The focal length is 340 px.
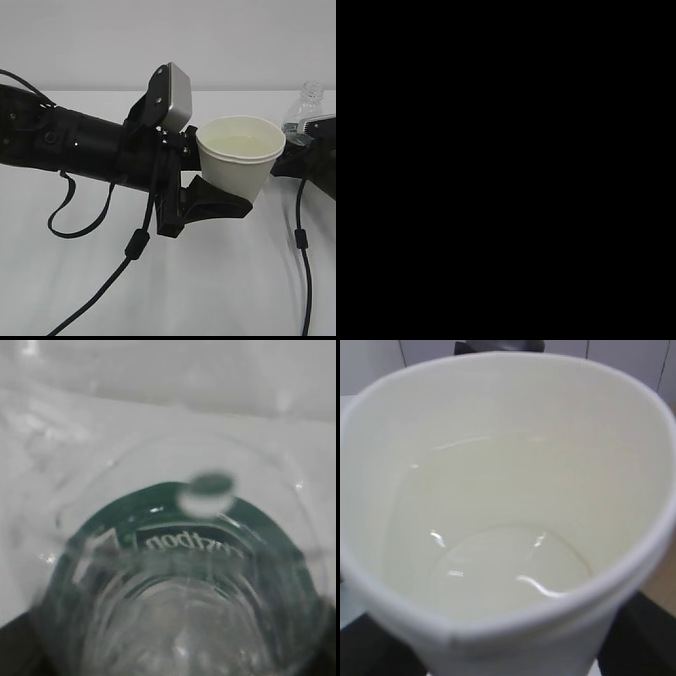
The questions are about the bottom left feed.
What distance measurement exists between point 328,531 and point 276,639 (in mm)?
125

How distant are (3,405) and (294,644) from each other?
365mm

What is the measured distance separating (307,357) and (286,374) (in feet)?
0.071

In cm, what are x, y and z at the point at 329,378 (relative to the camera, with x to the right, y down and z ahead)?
(14.8, -11.9, 30.8)

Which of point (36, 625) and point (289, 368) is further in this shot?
point (289, 368)

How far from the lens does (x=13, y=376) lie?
0.394 meters

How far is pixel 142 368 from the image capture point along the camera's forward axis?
13.84 inches

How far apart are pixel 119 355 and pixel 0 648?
33.6cm

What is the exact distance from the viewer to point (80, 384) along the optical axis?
0.380 meters

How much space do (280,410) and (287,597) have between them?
0.289m

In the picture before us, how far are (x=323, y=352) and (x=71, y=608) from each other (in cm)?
31.0

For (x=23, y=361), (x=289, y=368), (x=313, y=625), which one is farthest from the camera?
(x=23, y=361)

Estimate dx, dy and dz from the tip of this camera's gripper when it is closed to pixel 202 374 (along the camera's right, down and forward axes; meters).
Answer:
(0.031, -0.154, 0.215)

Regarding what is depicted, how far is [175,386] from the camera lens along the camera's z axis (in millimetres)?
353

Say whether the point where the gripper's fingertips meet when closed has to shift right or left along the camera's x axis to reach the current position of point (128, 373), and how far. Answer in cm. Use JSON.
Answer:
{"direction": "left", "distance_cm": 4.5}

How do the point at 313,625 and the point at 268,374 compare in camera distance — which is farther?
the point at 268,374

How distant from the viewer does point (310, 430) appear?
0.301 m

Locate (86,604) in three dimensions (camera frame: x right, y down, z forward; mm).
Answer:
(-21, 25, 92)

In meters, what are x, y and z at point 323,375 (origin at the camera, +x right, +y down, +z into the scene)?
(0.142, -0.121, 0.307)

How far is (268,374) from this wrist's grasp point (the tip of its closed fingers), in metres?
0.264

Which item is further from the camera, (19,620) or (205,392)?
(205,392)

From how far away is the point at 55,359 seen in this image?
0.373 meters

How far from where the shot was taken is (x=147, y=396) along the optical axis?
14.52 inches

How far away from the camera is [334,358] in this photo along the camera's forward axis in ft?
0.972

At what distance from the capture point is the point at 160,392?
362mm

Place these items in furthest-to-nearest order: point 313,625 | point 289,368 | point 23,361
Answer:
1. point 23,361
2. point 289,368
3. point 313,625

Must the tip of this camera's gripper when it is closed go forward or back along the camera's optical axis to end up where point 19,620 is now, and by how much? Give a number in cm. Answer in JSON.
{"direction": "back", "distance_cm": 4.2}
